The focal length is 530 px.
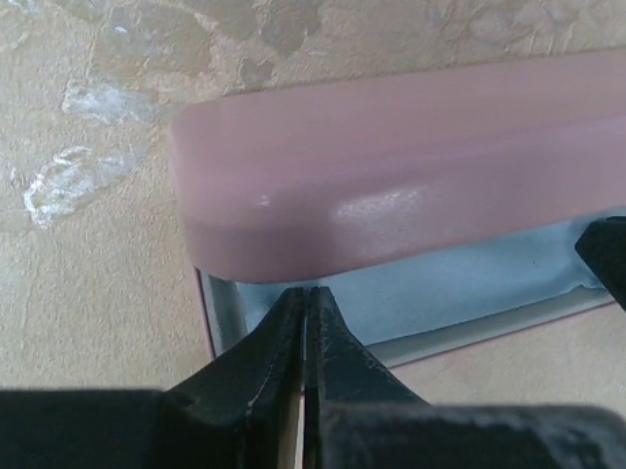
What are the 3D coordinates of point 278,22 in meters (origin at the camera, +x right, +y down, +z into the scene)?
(-0.009, -0.056, 0.138)

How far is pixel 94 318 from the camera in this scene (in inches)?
5.61

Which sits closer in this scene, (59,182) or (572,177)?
(572,177)

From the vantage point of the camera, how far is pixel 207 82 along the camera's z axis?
0.449 feet

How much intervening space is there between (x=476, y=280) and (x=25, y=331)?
13.1 cm

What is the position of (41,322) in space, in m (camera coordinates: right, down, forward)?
(-0.070, 0.023, 0.139)

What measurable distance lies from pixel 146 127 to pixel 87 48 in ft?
0.075

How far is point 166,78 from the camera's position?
13.4cm

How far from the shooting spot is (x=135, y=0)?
0.128 metres

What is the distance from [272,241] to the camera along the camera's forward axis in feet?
0.253

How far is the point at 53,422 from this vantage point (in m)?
0.033

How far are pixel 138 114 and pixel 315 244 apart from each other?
7.8cm

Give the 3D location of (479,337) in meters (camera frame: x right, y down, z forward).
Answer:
(0.056, 0.035, 0.177)

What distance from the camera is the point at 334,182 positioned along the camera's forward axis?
77 mm

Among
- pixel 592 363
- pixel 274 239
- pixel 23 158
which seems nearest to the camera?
pixel 274 239

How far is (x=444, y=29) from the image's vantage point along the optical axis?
5.95 inches

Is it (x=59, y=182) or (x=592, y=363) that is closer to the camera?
(x=59, y=182)

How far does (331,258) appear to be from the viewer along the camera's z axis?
8.0cm

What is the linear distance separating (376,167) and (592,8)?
0.134 meters

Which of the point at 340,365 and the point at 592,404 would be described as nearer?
the point at 340,365

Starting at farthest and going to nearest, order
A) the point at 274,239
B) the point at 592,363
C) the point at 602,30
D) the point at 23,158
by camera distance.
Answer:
1. the point at 592,363
2. the point at 602,30
3. the point at 23,158
4. the point at 274,239

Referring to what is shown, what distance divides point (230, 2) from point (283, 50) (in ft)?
0.059

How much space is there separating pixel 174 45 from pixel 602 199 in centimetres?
10.4
